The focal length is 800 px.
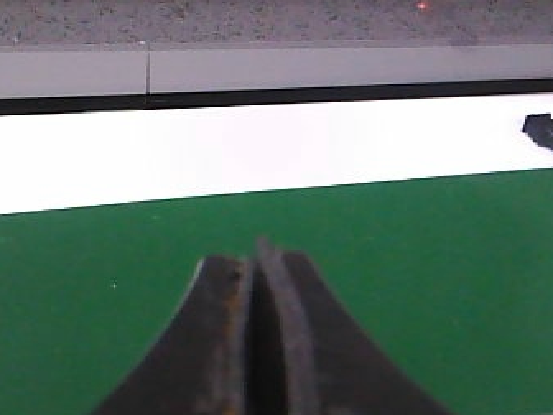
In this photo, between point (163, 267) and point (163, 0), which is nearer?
point (163, 267)

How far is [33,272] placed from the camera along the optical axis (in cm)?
36.6

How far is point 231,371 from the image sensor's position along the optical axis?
86 millimetres

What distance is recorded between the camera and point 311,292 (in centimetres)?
10.5

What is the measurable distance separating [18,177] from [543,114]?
1.273 feet

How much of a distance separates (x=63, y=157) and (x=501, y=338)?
313 millimetres

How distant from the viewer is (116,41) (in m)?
0.551

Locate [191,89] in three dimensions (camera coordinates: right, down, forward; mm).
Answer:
(-64, -88, 601)

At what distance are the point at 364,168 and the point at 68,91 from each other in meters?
0.221

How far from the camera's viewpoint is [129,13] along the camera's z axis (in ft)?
1.764

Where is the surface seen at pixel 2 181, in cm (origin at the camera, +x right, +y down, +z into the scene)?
(-17.6, -1.6, 51.5)

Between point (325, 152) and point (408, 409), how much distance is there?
0.499 metres

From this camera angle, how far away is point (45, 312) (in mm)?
349

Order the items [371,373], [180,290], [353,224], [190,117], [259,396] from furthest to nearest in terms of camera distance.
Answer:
[190,117], [353,224], [180,290], [259,396], [371,373]

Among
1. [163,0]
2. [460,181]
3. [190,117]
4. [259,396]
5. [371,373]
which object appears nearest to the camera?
[371,373]

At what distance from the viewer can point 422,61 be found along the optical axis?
0.633m

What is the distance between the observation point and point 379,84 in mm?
639

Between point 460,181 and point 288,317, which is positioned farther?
point 460,181

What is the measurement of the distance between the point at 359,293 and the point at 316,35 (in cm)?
26.2

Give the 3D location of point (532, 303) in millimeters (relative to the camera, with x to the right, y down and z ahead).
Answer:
(116, 43, 379)

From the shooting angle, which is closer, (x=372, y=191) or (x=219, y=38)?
(x=372, y=191)

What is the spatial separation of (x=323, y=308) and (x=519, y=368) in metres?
0.271

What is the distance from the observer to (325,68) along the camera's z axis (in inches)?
24.20
